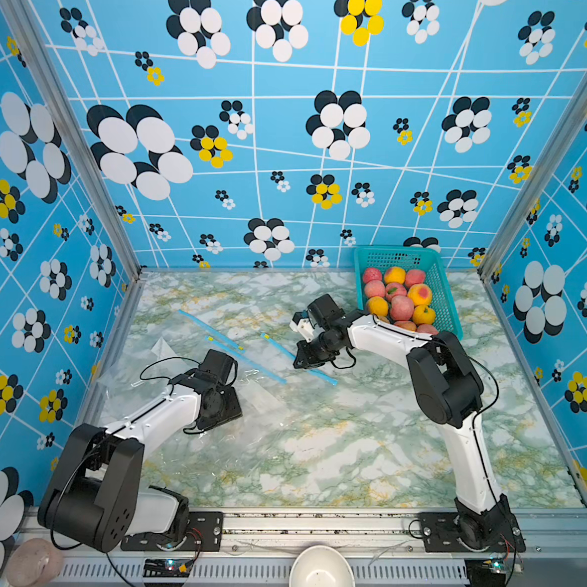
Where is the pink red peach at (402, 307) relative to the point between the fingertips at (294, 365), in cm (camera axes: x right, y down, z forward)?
30.9, -15.6, 6.2
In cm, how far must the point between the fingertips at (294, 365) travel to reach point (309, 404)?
11.2
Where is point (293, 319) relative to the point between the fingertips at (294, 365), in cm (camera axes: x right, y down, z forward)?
-0.4, -12.6, -2.4
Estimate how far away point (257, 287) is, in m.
1.186
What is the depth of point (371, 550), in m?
0.737
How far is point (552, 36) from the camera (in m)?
0.757
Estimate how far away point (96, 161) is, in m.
0.968
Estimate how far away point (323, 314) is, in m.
0.848
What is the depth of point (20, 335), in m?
0.754
